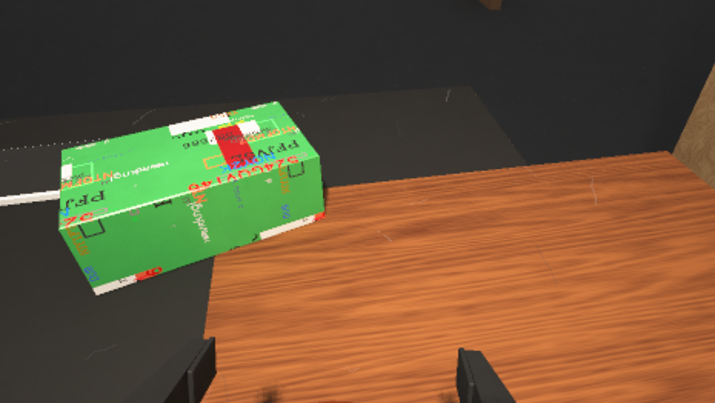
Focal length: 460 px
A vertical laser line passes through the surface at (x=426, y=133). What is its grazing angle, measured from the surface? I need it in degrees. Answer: About 90 degrees
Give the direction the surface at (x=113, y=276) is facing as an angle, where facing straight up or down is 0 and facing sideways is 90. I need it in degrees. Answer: About 90 degrees
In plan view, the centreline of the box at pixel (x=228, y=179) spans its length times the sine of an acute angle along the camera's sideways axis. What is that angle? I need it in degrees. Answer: About 65 degrees
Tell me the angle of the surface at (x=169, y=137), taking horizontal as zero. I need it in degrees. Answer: About 0 degrees
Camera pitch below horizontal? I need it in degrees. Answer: About 40 degrees
